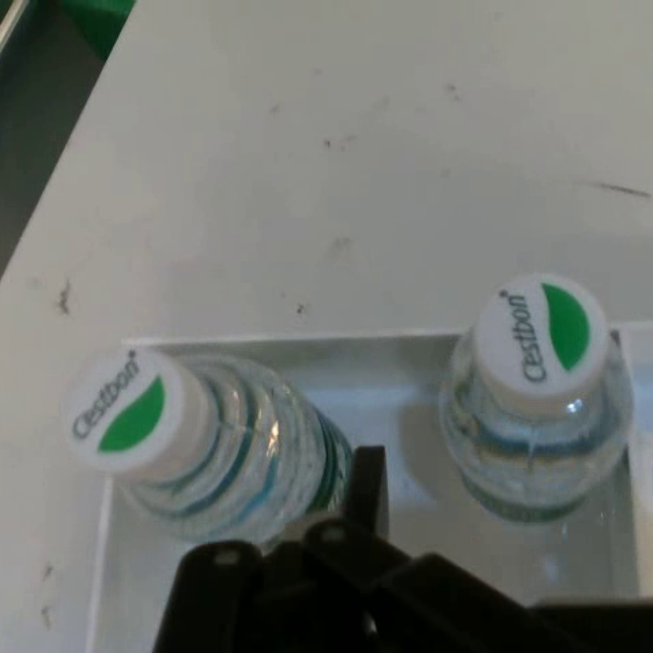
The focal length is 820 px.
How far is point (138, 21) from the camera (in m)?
0.483
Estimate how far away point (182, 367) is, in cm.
20.6
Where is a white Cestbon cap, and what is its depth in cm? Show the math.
Position in the image: (540, 333)
Edge pixels: (487, 387), (594, 298)
Apparent size = √((594 − 487)² + (387 − 298)²) = 139 px
Actual size ≈ 3.3 cm
Depth = focal length × actual size / apparent size = 820 × 3.3 / 139 = 19.5 cm
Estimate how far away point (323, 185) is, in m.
0.427
